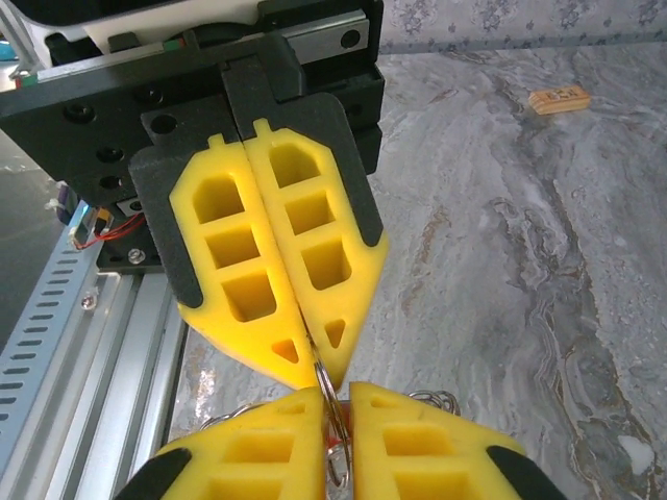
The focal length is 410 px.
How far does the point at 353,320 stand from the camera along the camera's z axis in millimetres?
95

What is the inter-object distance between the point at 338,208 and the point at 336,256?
0.038 ft

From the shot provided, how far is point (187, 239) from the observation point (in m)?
0.091

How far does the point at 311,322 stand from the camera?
93 mm

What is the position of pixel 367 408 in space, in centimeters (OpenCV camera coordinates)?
(0.6, 3.0, 7.7)

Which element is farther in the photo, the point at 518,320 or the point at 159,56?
the point at 518,320

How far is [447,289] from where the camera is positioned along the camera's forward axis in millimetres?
325

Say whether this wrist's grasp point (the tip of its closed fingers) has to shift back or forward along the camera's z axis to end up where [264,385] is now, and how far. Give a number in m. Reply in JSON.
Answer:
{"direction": "forward", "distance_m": 0.186}

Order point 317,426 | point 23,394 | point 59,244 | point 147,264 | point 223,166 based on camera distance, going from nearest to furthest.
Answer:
point 317,426 < point 223,166 < point 23,394 < point 147,264 < point 59,244

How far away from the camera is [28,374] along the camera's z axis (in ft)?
0.947

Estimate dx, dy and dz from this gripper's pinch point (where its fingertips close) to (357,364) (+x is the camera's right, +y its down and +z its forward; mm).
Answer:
(15, 45, 195)

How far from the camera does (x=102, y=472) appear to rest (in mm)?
248

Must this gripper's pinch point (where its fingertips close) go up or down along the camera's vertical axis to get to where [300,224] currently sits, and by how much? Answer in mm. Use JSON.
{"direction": "up", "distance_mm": 42}

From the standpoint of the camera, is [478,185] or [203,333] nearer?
[203,333]

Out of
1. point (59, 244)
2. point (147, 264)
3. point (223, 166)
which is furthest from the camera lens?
point (59, 244)

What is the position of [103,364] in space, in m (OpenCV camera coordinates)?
(-0.168, 0.082, 0.292)

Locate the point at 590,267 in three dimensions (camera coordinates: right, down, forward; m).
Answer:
(0.212, 0.014, 0.335)

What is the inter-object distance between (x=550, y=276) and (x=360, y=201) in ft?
0.950

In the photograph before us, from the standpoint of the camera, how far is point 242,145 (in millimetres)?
96

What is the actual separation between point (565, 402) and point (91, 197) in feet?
0.960

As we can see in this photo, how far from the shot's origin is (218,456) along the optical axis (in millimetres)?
63

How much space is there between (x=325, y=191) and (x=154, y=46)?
5.8 cm

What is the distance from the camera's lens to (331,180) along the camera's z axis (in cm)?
9.8

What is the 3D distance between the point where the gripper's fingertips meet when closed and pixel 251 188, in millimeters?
54

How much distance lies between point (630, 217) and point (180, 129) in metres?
0.408

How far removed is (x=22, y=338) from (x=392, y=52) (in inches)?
23.02

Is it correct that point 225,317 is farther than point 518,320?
No
